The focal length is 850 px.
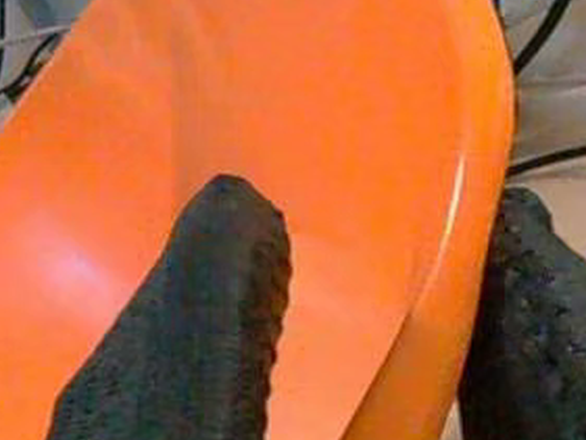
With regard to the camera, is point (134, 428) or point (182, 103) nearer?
point (134, 428)

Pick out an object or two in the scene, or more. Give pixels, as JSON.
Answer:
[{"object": "bowl", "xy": [265, 84]}]

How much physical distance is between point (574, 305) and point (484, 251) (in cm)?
1.1

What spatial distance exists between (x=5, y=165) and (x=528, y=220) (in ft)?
0.62

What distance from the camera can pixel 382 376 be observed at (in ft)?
0.25

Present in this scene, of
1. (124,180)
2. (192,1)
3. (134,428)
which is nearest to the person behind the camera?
(134,428)

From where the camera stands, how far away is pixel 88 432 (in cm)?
6.5

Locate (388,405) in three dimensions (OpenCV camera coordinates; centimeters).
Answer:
(0.9, 1.7, 7.6)

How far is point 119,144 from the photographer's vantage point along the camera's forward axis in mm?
233

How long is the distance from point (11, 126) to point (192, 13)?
0.237ft

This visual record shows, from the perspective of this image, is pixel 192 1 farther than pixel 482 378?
Yes

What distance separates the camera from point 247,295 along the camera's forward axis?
78mm

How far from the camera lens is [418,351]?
0.255 feet

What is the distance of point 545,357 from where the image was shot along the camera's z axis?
7.1cm

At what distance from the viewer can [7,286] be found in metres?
0.24

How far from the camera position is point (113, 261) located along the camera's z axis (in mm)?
237

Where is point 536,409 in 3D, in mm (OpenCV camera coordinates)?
(20, 16, 69)

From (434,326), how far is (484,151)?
0.02 metres
